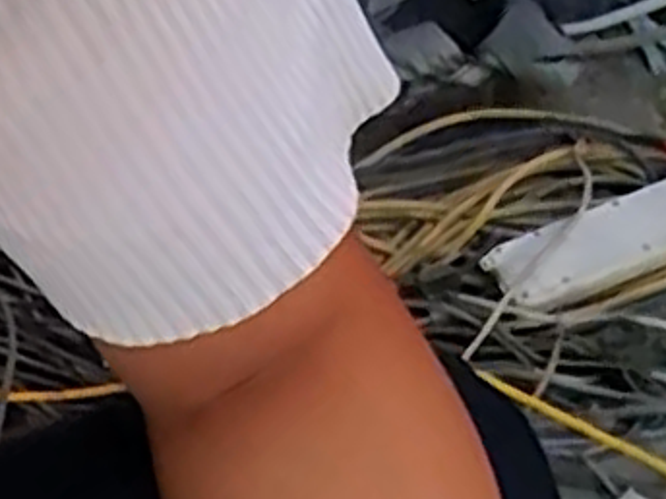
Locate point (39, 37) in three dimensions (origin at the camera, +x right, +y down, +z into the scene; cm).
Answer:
(-5.6, -4.1, 22.6)

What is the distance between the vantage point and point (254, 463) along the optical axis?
0.284 m

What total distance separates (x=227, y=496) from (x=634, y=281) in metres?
0.853

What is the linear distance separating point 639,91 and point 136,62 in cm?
126.9

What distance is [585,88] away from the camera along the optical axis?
146.0 cm

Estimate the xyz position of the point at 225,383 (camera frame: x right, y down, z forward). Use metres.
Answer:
(-0.027, 0.033, 0.295)

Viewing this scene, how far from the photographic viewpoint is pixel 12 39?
22.3 cm

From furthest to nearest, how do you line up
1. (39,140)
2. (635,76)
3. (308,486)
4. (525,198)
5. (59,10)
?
(635,76) → (525,198) → (308,486) → (39,140) → (59,10)

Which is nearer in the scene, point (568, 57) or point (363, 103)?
point (363, 103)

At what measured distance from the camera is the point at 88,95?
0.795 feet

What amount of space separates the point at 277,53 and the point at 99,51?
4.2cm

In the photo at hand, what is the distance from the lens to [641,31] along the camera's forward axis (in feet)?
4.935

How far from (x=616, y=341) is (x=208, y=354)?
76.3cm

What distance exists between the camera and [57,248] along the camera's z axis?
0.265m

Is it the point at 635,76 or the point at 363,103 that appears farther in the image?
the point at 635,76

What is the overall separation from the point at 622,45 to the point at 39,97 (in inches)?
53.30

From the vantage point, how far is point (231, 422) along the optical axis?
0.288 m

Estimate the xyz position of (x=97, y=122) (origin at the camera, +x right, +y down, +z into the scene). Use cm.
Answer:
(-4.9, -2.7, 24.8)

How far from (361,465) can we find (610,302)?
2.703 ft

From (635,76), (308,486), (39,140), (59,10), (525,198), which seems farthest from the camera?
(635,76)

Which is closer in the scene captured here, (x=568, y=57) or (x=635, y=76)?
(x=568, y=57)

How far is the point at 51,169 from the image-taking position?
253 millimetres

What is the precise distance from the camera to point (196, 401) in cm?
29.4
